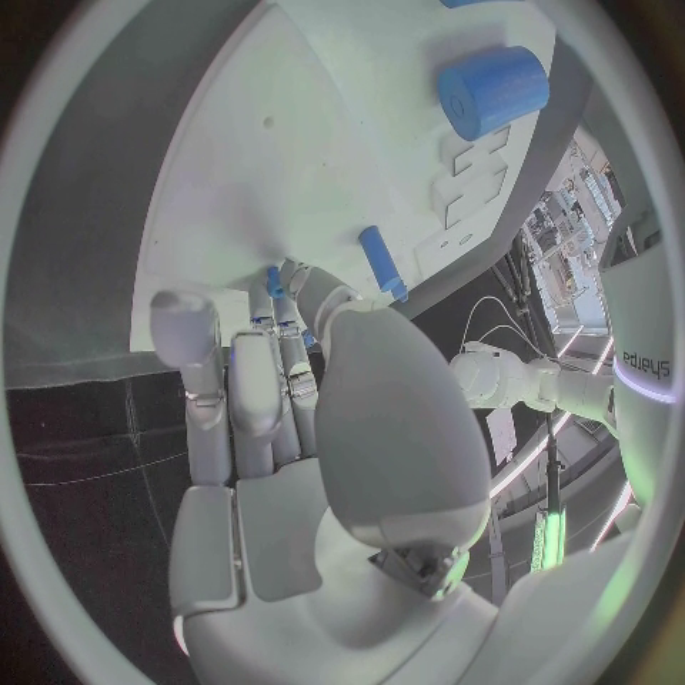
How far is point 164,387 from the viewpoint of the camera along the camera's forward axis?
20.61 inches

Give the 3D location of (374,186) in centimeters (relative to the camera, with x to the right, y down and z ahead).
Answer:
(2.5, -8.1, 10.7)

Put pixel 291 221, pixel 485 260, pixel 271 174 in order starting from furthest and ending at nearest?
1. pixel 485 260
2. pixel 291 221
3. pixel 271 174

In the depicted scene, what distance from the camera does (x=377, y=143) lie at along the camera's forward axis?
82 mm

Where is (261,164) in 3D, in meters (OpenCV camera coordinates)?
(-0.033, -0.062, 0.067)

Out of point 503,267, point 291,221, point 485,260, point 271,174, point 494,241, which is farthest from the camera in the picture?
point 503,267

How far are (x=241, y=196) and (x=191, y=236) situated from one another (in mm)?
30

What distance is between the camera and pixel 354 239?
14.3cm

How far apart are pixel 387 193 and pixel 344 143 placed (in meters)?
0.052

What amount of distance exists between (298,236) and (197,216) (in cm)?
6.2

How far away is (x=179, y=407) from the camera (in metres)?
0.552

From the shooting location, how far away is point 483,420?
0.896 meters

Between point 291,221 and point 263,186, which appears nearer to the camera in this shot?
point 263,186

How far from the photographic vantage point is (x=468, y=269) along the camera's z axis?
0.449 metres

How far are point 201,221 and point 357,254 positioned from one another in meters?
0.126

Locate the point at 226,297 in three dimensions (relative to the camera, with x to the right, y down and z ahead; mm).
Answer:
(-93, -30, 145)

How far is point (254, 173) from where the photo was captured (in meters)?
0.068

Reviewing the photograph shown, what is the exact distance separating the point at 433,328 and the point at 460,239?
0.568 metres

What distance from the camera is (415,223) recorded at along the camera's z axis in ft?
0.535

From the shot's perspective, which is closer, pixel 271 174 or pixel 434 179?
pixel 271 174

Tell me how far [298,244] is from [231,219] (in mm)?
48

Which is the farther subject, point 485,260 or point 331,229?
point 485,260

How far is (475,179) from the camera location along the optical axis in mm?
109
